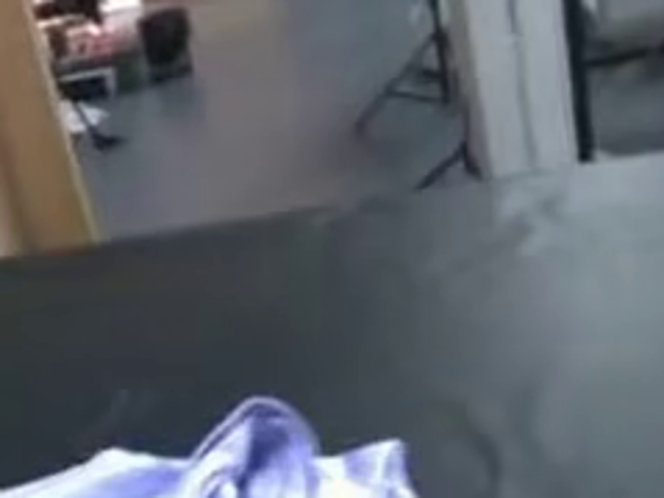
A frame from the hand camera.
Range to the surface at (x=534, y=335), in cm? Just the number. 47.9
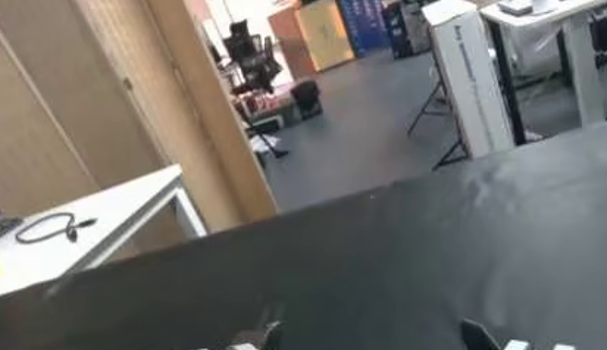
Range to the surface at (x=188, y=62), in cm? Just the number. 239.2
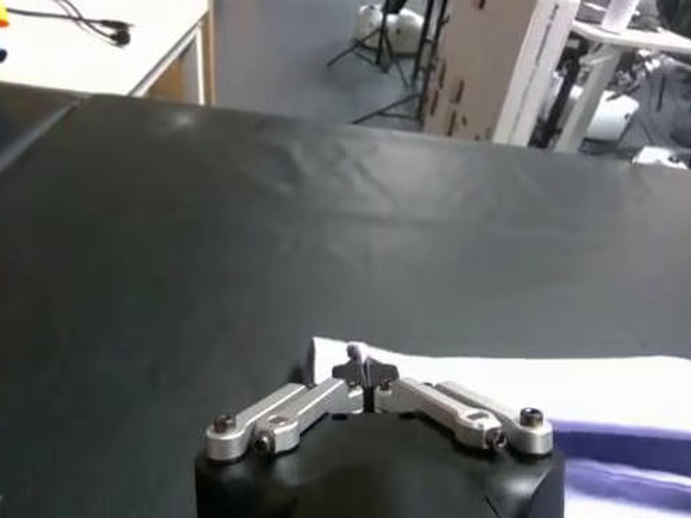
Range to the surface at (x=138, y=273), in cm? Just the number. 33.4
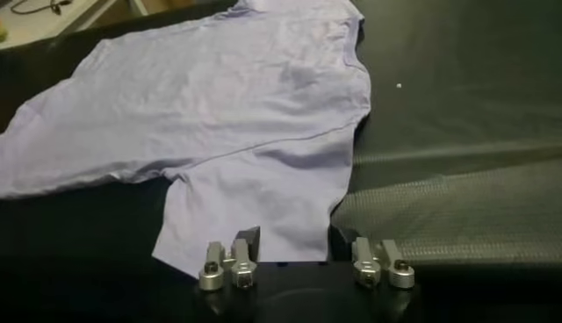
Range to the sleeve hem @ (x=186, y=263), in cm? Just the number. 24.5
